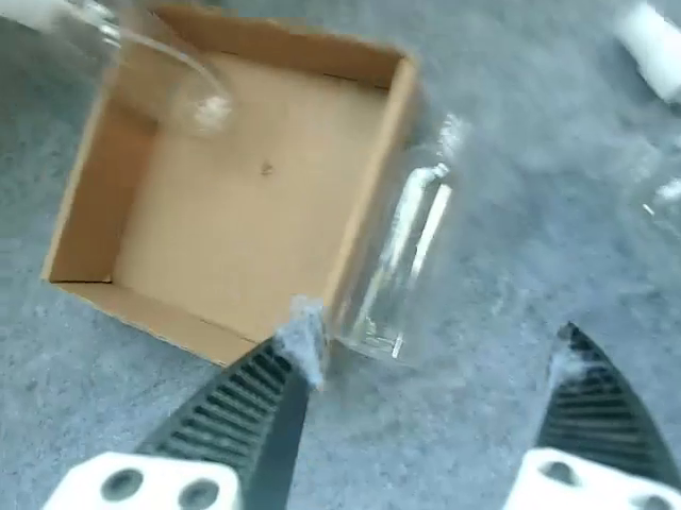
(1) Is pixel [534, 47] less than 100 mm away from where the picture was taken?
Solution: no
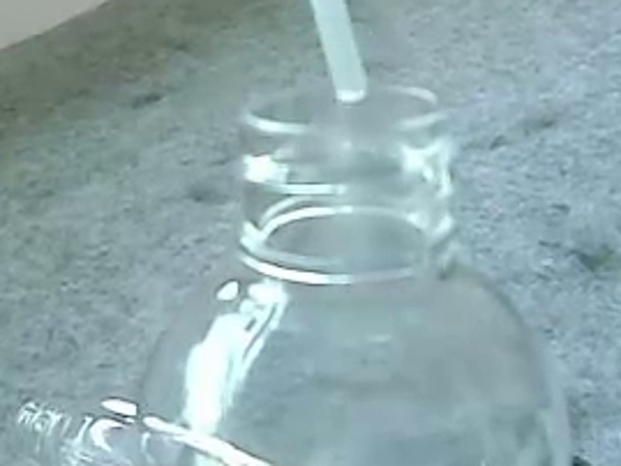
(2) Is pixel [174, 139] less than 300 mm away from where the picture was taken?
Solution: no
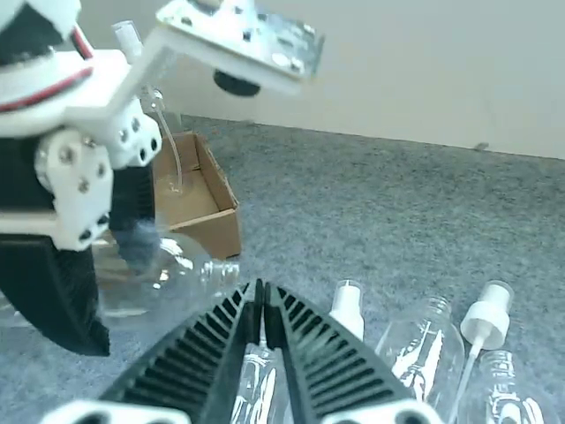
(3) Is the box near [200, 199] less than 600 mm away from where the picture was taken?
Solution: yes
